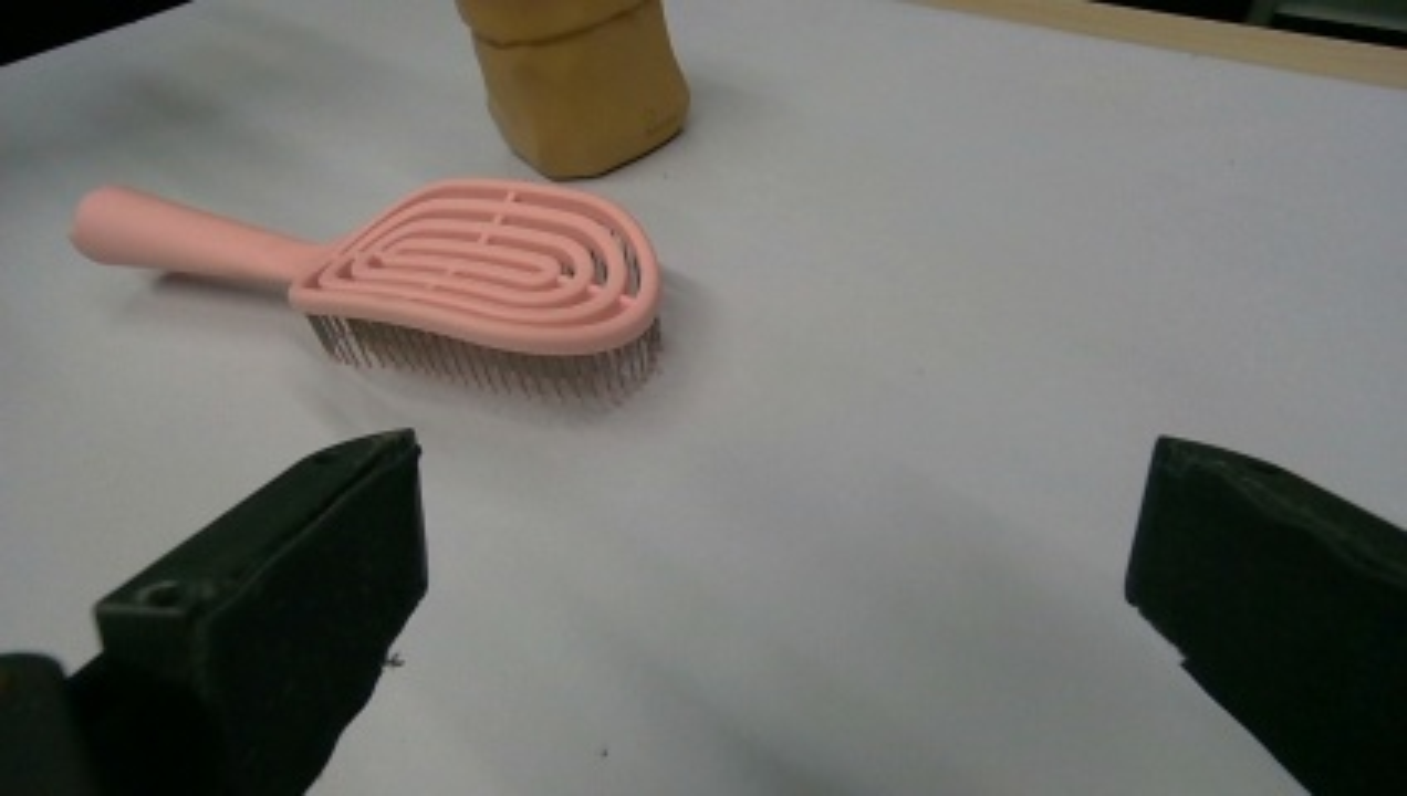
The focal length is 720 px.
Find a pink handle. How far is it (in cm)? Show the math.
Pixel: (137, 230)
Opposite edges: (189, 274), (206, 213)
Size in pixels = √((206 - 189)² + (274 - 213)²) = 63 px
Real size ≈ 2.2 cm
Depth = focal length · real size / size in pixels = 720 · 2.2 / 63 = 25.1 cm
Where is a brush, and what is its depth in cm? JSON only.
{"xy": [486, 290], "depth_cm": 20.3}
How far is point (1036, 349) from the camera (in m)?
0.211
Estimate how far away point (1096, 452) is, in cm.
18.5
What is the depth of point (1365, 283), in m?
0.214
